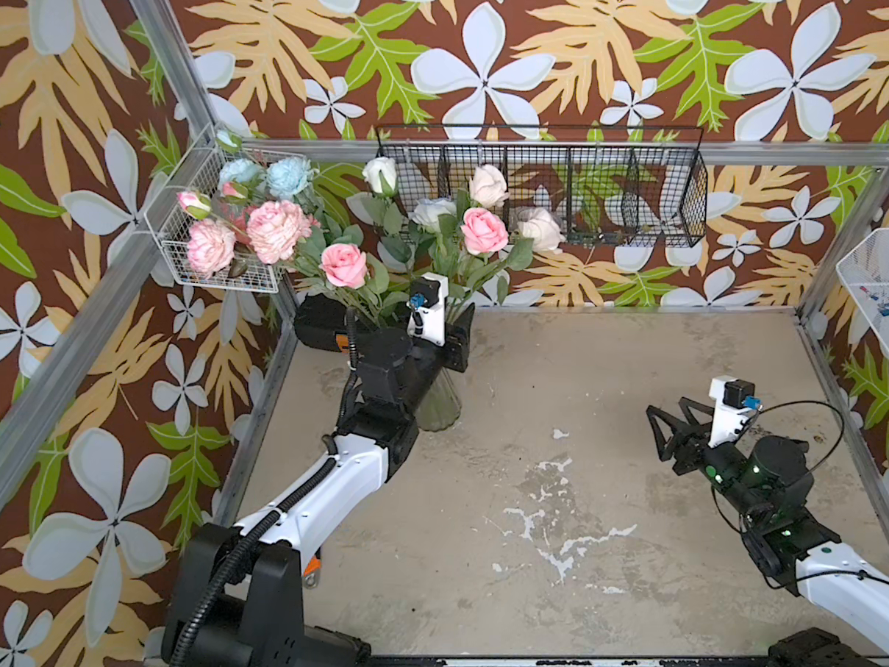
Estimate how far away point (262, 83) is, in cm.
87.9
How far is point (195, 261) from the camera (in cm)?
61.8
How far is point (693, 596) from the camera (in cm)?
84.5
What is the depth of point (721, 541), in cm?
91.2
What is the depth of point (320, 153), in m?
0.942
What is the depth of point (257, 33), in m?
0.821
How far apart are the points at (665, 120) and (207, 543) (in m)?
0.898
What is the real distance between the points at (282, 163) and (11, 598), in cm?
58.9
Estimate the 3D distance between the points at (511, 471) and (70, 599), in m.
0.625
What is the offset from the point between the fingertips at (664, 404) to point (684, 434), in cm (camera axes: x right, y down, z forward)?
0.1, 3.4, -9.3
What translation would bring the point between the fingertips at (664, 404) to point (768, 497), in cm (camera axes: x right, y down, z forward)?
7.9, 9.8, -16.7
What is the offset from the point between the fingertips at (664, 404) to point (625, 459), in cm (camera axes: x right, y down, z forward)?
-2.2, 11.5, 18.8
